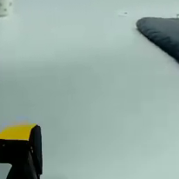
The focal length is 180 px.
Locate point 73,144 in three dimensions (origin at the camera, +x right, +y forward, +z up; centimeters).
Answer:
(-1.9, 18.6, -5.7)

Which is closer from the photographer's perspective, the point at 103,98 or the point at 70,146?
the point at 70,146

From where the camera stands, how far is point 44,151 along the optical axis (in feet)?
0.591

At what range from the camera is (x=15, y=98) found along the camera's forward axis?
0.808ft

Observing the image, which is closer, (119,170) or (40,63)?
(119,170)

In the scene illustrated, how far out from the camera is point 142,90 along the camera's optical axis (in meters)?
0.244

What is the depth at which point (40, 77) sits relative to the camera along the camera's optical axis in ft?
0.931

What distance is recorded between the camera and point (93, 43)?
374mm

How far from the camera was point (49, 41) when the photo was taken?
0.395 metres

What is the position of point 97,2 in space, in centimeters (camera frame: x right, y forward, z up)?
(2.2, 69.5, 34.8)

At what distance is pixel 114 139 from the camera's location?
18.7 cm

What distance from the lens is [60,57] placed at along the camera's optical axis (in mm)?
332

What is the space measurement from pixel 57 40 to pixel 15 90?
180 mm

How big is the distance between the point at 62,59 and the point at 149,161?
23.0 cm

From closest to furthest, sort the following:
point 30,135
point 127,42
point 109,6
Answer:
point 30,135, point 127,42, point 109,6

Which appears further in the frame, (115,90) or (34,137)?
(115,90)

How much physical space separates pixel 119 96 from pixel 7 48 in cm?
27.7

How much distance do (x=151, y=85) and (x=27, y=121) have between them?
0.174m

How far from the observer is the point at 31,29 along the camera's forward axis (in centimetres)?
46.5

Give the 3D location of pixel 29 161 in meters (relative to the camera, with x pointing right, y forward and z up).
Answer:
(-0.031, 0.083, -0.036)

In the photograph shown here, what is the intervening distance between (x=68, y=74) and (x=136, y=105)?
0.120 m

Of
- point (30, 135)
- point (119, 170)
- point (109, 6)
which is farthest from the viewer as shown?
point (109, 6)
